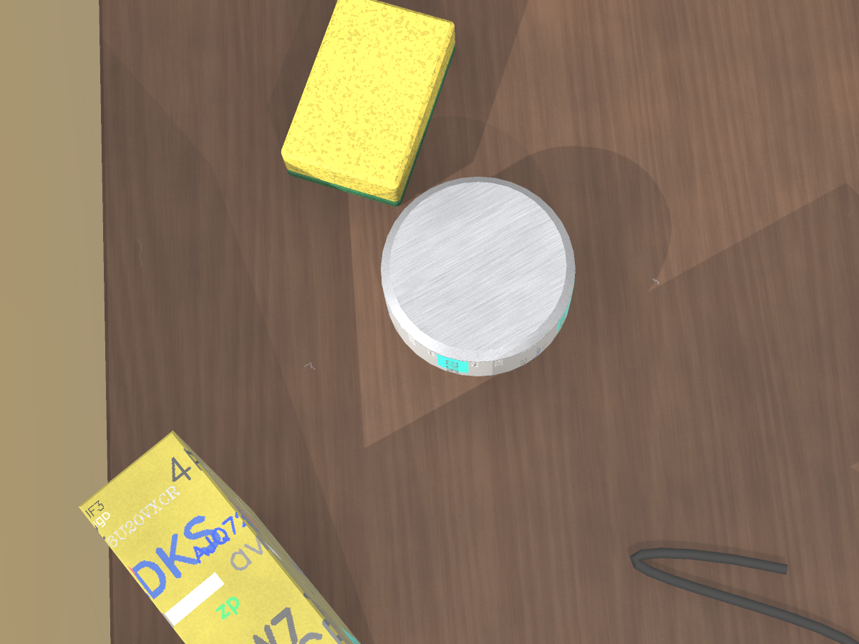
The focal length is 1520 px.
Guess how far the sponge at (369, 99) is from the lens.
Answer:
About 693 millimetres
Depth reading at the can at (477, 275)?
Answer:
About 660 millimetres
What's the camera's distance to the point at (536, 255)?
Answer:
About 661 millimetres
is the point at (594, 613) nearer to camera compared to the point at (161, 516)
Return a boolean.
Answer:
False
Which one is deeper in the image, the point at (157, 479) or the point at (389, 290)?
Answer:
The point at (389, 290)
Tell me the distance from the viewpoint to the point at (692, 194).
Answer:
About 703 millimetres
